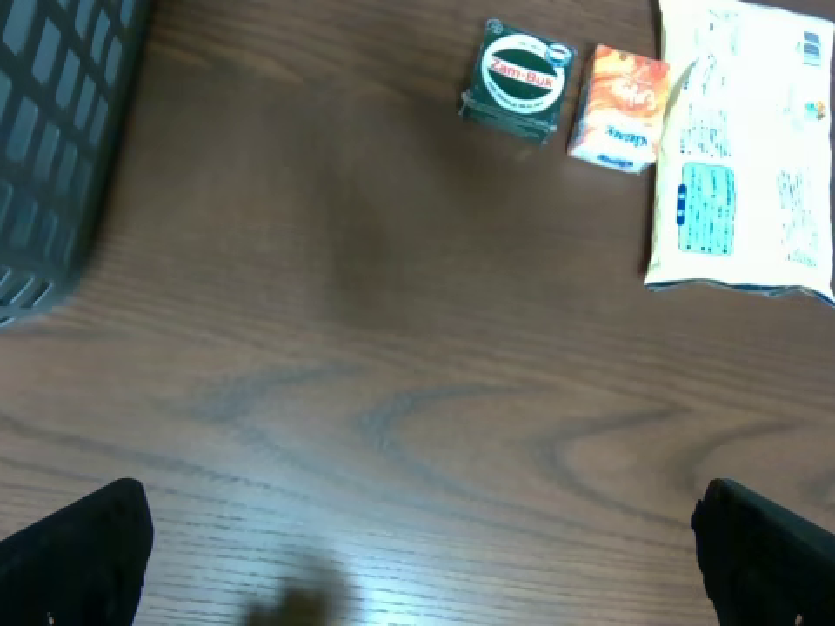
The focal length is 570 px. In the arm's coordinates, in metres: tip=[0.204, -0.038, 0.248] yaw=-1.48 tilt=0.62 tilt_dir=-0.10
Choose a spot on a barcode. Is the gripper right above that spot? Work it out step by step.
Barcode: at (809, 46)
Going straight down, the gripper lands at: (359, 432)
Error right in the picture: about 0.293 m
Error up in the picture: about 0.259 m
Picture right, in the arm's axes = (cos(yaw), sin(yaw)) = (cos(-1.48), sin(-1.48)) = (0.091, -0.996)
Picture up, in the arm's axes = (-sin(yaw), cos(yaw)) = (0.996, 0.091)
Move = error right * picture right + error up * picture up = 0.293 * (0.091, -0.996) + 0.259 * (0.996, 0.091) = (0.285, -0.268) m
Goal = tip + move = (0.204, -0.038) + (0.285, -0.268) = (0.489, -0.306) m
Length of the move = sqrt(0.285^2 + (-0.268)^2) = 0.391 m
Lined up (within 0.02 m)? 0.391 >= 0.02, so no
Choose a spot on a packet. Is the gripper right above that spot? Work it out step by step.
Packet: at (745, 162)
Going straight down, the gripper lands at: (359, 432)
Error right in the picture: about 0.241 m
Error up in the picture: about 0.174 m
Picture right, in the arm's axes = (cos(yaw), sin(yaw)) = (cos(-1.48), sin(-1.48)) = (0.091, -0.996)
Picture up, in the arm's axes = (-sin(yaw), cos(yaw)) = (0.996, 0.091)
Move = error right * picture right + error up * picture up = 0.241 * (0.091, -0.996) + 0.174 * (0.996, 0.091) = (0.195, -0.224) m
Goal = tip + move = (0.204, -0.038) + (0.195, -0.224) = (0.399, -0.262) m
Length of the move = sqrt(0.195^2 + (-0.224)^2) = 0.297 m
Lined up (within 0.02 m)? 0.297 >= 0.02, so no
